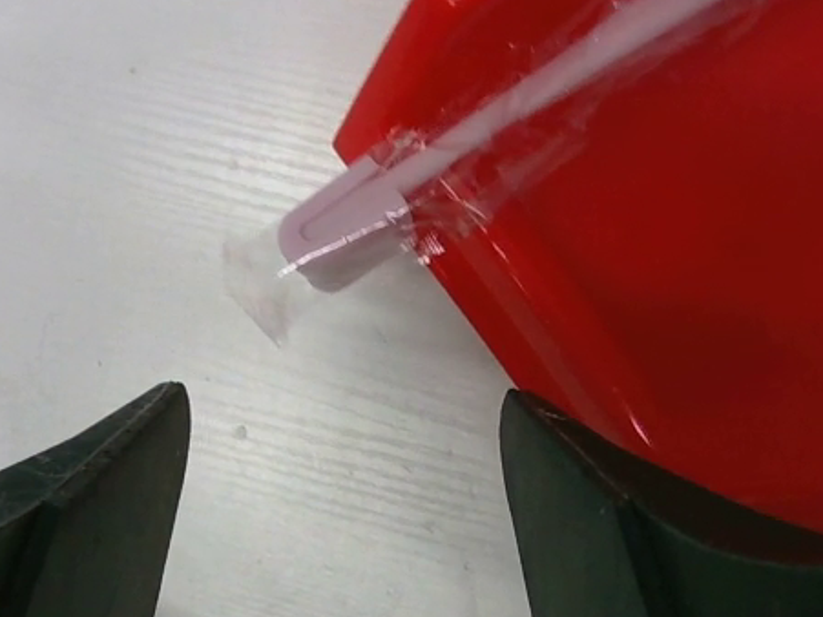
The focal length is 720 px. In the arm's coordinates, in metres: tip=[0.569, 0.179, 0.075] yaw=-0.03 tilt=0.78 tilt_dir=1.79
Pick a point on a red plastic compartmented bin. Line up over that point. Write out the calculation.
Red plastic compartmented bin: pixel (718, 283)
Spot straight below the gripper: (397, 351)
Offset right in the picture ≈ 0.084 m
Offset up in the picture ≈ 0.023 m
Picture right, in the arm's axes = (cos(yaw), sin(yaw)) = (cos(-0.03), sin(-0.03)) = (1.000, -0.030)
Picture up, in the arm's axes = (-sin(yaw), cos(yaw)) = (0.030, 1.000)
Move = offset right × picture right + offset up × picture up = 0.084 × (1.000, -0.030) + 0.023 × (0.030, 1.000) = (0.085, 0.020) m
Goal = tip + move = (0.569, 0.179) + (0.085, 0.020) = (0.654, 0.199) m
Distance to move = √(0.085² + 0.020²) = 0.087 m
Lined up already (within 0.02 m)? 0.087 ≥ 0.02, so no
